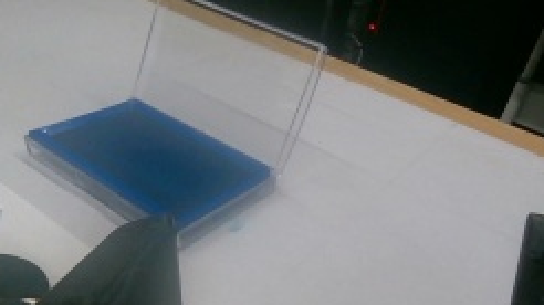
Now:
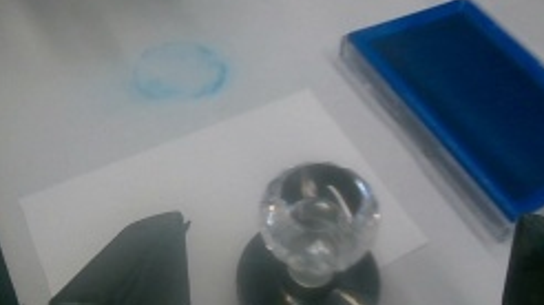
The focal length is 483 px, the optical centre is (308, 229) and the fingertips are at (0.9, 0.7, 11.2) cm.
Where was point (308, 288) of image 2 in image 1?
out of view
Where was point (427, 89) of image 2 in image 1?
[104, 159]
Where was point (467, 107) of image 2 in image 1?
[139, 166]
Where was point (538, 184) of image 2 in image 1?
[199, 204]
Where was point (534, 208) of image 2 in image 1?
[190, 222]
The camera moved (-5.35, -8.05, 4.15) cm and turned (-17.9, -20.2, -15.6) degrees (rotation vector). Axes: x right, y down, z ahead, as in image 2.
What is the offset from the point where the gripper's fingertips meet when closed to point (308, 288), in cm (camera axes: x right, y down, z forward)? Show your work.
In image 1: out of view, so can't triangulate
Depth ≈ 16.3 cm
Right of the camera = (x − centre x) × depth ÷ focal length = (308 − 308) × 16.3 ÷ 483 = 0.0 cm
Down from the camera = (y − centre y) × depth ÷ focal length = (288 − 229) × 16.3 ÷ 483 = 2.0 cm
From the fingertips = (right, down, depth) − fingertips = (0.0, 2.0, 16.3) − (0.9, 0.7, 11.2) = (-0.9, 1.3, 5.1) cm
Between the fingers? no
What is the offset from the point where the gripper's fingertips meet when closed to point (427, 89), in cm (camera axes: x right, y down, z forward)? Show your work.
In image 1: (104, 159)
Lens distortion: small
Without the rotation = (104, 159) rotated by (17.9, 20.2, 15.6) degrees = (321, -29)
Disparity in y = -29 − 89 = -118 px
Pixels from centre = -29 − 229 = -258 px
Depth = (focal length × move down − pixels from centre × move ahead) ÷ disparity = (483 × (-8.05) − (-258) × 4.15) ÷ (-118) = (-3888.15 − (-1070.7)) ÷ (-118) = -2817.45 ÷ (-118) = 23.9 cm
Right of the camera = (x − centre x) × depth ÷ focal length = (427 − 308) × 23.9 ÷ 483 = 5.9 cm
Down from the camera = (y − centre y) × depth ÷ focal length = (89 − 229) × 23.9 ÷ 483 = -6.9 cm
From the fingertips = (right, down, depth) − fingertips = (5.9, -6.9, 23.9) − (0.9, 0.7, 11.2) = (5.0, -7.6, 12.7) cm
Between the fingers? no
